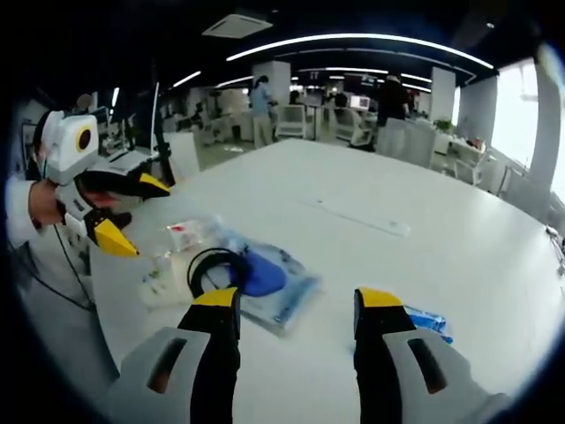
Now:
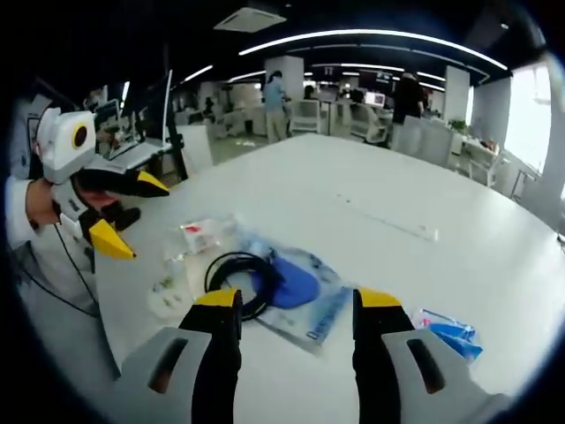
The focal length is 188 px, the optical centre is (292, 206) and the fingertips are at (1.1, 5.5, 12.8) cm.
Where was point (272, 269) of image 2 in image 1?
[244, 262]
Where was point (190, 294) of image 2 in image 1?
[173, 282]
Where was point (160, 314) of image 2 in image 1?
[149, 302]
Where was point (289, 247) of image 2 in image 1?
[261, 243]
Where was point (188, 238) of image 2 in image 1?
[174, 236]
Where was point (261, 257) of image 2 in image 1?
[236, 252]
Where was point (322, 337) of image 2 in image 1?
[285, 320]
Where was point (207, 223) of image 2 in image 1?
[191, 224]
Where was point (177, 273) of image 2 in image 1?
[164, 266]
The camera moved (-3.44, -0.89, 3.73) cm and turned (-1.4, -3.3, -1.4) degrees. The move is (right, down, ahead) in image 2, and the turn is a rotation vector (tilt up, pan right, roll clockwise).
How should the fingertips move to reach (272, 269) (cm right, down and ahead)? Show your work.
In image 1: (244, 262)
Lens distortion: too large to triangulate
Depth by eye ~ 26.3 cm
Right of the camera ~ -2.9 cm
Down from the camera ~ 9.1 cm
From the fingertips = (right, down, depth) - fingertips = (-2.9, 9.1, 26.3) - (1.1, 5.5, 12.8) = (-4.0, 3.6, 13.5) cm
Would closing now pinch that exact spot? no
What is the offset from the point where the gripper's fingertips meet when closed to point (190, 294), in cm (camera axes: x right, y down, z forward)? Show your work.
In image 1: (173, 282)
Lens distortion: large, but it has little effect on this depth
Corrected for the turn = (173, 282) rotated by (1.4, 3.3, 1.4) degrees = (187, 272)
Shift in y = 272 - 294 = -22 px
Pixels from centre = 272 - 206 = 66 px
Depth = (focal length * move down - pixels from centre * move ahead) / shift = (188 * (-0.89) - 66 * 3.73) / (-22) = (-167.32 - 246.18) / (-22) = -413.5 / (-22) = 18.8 cm
Right of the camera ~ -12.7 cm
Down from the camera ~ 10.9 cm
From the fingertips = (right, down, depth) - fingertips = (-12.7, 10.9, 18.8) - (1.1, 5.5, 12.8) = (-13.8, 5.4, 6.0) cm
Would closing now pinch that exact spot? no
